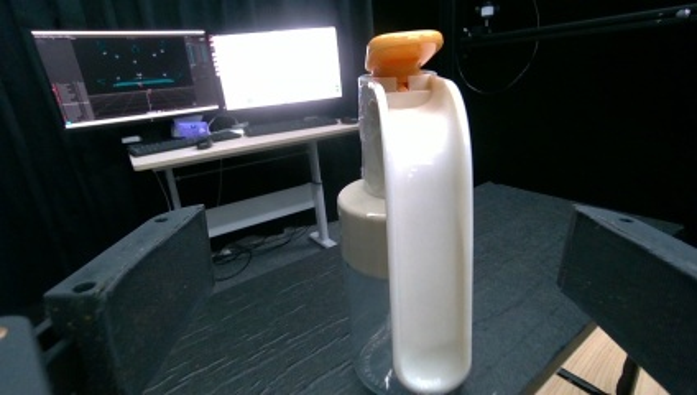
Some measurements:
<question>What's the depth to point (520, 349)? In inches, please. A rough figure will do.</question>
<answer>8 inches</answer>
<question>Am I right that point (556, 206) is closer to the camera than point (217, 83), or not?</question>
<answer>yes</answer>
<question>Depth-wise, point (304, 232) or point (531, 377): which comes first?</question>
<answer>point (531, 377)</answer>
